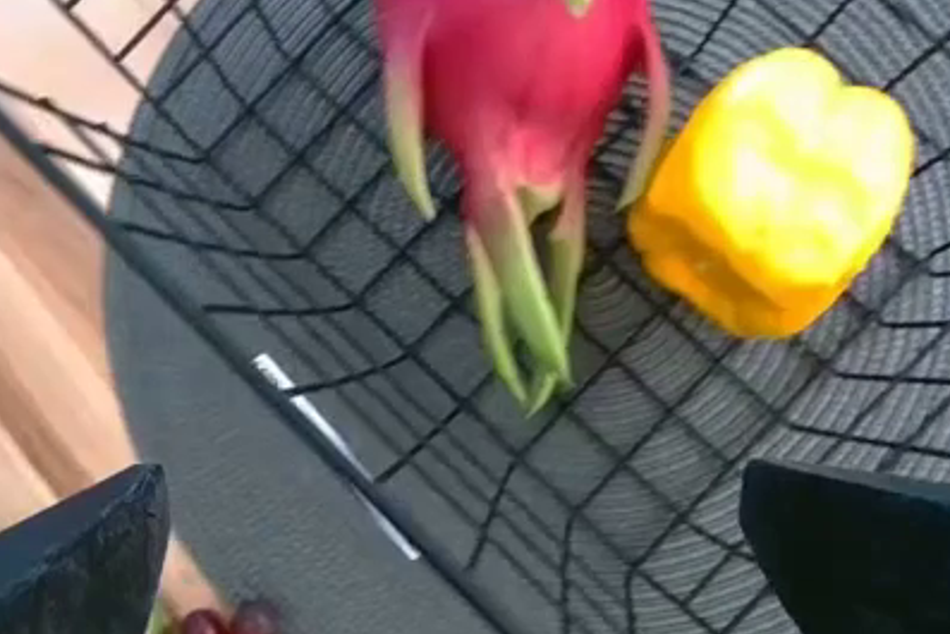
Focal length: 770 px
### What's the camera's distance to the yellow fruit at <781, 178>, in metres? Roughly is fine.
About 0.23 metres from the camera.

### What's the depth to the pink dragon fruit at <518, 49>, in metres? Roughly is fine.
Roughly 0.23 metres.

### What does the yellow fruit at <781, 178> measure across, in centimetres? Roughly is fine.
7 centimetres, roughly.

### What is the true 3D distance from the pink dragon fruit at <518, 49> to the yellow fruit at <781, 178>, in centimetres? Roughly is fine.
approx 9 centimetres

